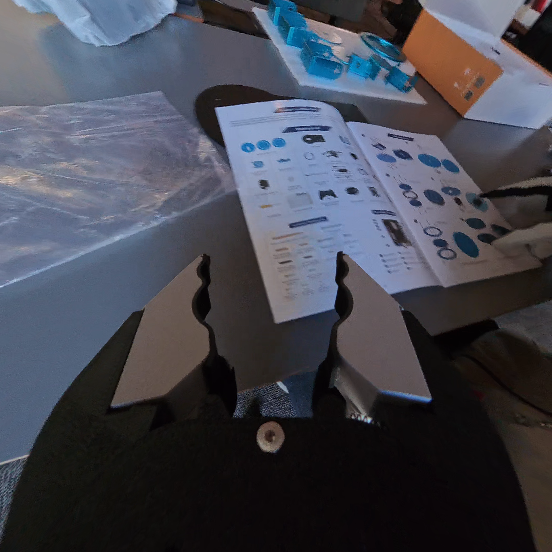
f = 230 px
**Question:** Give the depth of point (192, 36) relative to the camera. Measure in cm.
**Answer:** 37.0 cm

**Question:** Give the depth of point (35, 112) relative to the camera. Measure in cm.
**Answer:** 21.9 cm

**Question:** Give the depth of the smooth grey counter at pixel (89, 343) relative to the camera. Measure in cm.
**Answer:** 14.8 cm

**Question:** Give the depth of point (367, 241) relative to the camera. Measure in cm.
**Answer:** 25.7 cm

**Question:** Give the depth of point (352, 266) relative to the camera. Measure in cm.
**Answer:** 11.8 cm

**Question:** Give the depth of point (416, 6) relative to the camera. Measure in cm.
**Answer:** 208.9 cm

